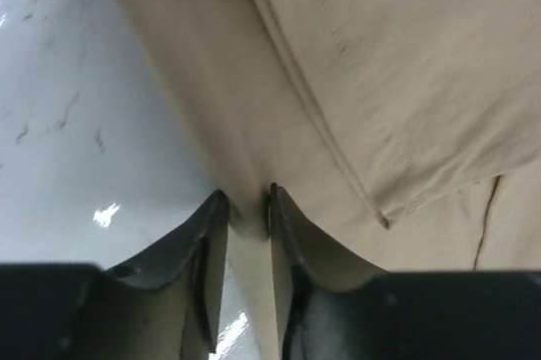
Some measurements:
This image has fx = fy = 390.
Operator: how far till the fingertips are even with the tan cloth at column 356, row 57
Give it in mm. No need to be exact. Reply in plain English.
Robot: Around 37mm to go.
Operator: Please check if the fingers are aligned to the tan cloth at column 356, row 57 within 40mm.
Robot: no
